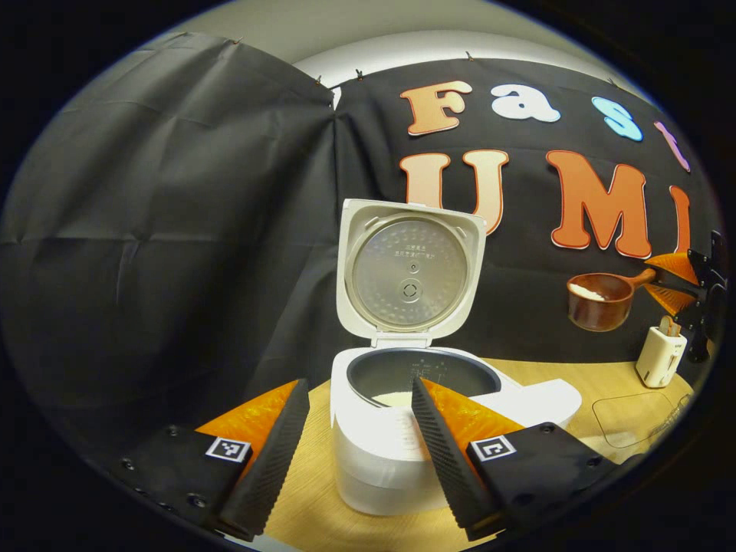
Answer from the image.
I want to know how far point x=231, y=112 is from point x=404, y=116. Measure in centimetres. Leave out the unit.
65.3

Tell me the distance from the viewpoint to point x=359, y=202. Measure in centimetres. Leave out the unit.
34.7

Of the two, point x=244, y=105 and point x=404, y=116, which is closest to the camera?
point x=244, y=105

Which is at less depth: point x=387, y=119 or point x=231, y=112?
point x=231, y=112

What is the distance between the camera and point x=450, y=336 (centimetres)? Leave out the unit.
73.5

Estimate the distance that separates point x=450, y=336 and point x=359, y=202. Measure in centimetres. Leave out the unit.
58.9

what is distance of point x=290, y=287 to the camera
Measure in centimetres. Leave out the unit.
76.4

